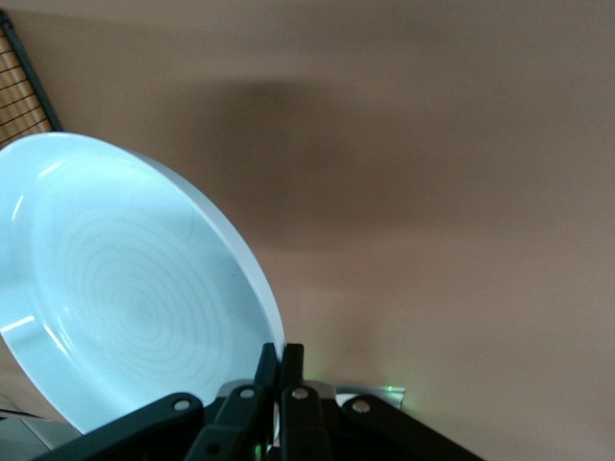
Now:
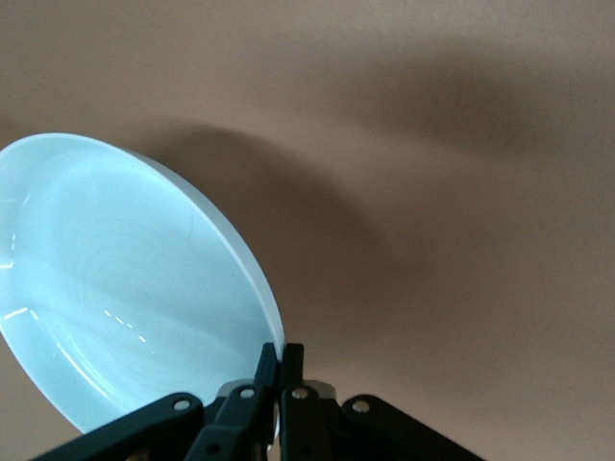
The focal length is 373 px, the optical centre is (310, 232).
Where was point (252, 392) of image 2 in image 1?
on the gripper
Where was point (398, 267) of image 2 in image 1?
[532, 60]
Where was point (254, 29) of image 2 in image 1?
out of view
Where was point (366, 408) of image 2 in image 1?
on the gripper
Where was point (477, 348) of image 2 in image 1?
[592, 110]
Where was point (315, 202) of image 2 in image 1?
[467, 24]
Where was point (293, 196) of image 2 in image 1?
[449, 25]
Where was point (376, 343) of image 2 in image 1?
[513, 134]
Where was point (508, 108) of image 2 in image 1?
out of view
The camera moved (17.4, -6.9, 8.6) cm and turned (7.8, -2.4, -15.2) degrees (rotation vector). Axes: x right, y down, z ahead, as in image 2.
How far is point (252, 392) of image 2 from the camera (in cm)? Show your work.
In image 1: it moves with the camera, so can't triangulate
Depth ≈ 11.8 cm
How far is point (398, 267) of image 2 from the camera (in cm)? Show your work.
In image 1: (532, 60)
Lens distortion: small
Without the rotation = (532, 60) rotated by (-7.8, 2.4, 15.2) degrees = (574, 178)
Shift in x = 574 - 398 = 176 px
Pixels from centre = 574 - 310 = 264 px
Depth = (focal length * move right - pixels from centre * move ahead) / shift = (373 * 17.4 - 264 * 8.6) / 176 = (6490.2 - 2270.4) / 176 = 4219.8 / 176 = 24.0 cm
